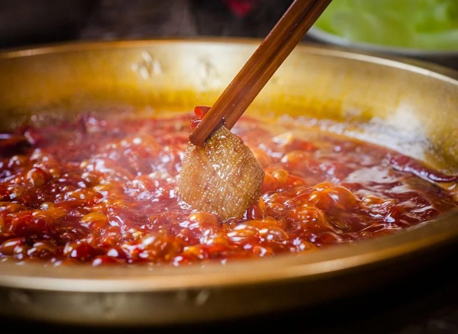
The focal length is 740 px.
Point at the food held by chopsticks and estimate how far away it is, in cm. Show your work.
Position in the image: (220, 174)
Edge pixels: (199, 107), (233, 216)
Size in pixels = sqrt((233 - 199)^2 + (216 - 107)^2) = 114 px
Real size ≈ 5.8 cm
Distance = focal length * real size / size in pixels = 740 * 5.8 / 114 = 37.6 cm
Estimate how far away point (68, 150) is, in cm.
47.9
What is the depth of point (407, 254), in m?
0.29
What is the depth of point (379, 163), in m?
0.46
